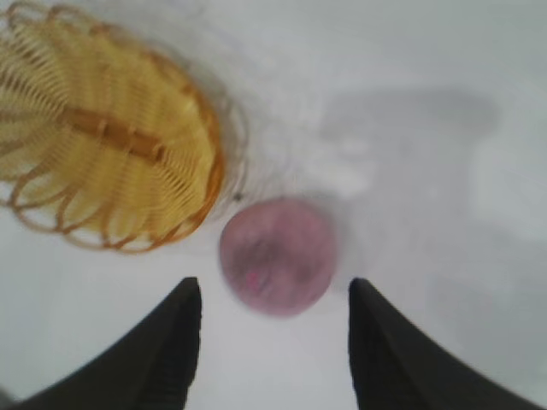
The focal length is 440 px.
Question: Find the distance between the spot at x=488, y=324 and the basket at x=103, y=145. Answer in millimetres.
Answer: 233 mm

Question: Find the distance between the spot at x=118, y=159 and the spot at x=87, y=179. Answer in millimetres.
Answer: 22 mm

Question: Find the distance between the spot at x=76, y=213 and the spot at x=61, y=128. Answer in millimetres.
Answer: 55 mm

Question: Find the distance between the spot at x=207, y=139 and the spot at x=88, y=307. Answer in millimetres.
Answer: 155 mm

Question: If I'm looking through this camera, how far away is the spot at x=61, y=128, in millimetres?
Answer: 275 mm

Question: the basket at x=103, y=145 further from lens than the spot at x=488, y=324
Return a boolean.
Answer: true

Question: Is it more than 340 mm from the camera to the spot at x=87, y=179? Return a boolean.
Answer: false

